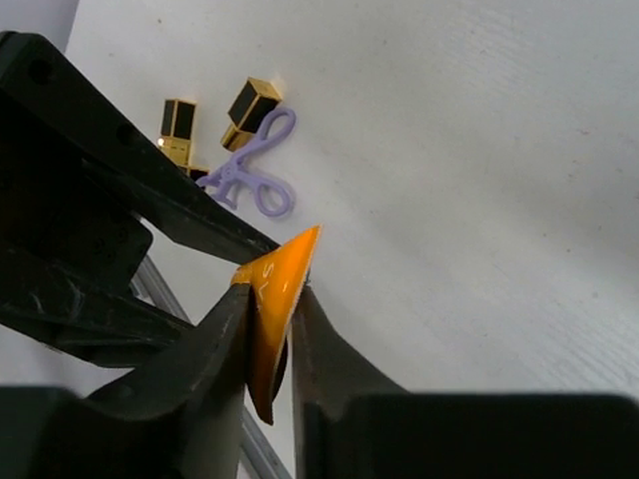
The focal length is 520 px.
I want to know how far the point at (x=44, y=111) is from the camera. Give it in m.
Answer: 0.155
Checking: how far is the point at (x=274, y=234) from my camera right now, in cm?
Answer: 40.8
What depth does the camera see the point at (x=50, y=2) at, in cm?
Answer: 72.2
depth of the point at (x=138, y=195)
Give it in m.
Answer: 0.180
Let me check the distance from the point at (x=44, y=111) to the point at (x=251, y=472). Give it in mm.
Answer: 347
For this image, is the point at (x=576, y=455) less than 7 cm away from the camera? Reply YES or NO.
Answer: YES.
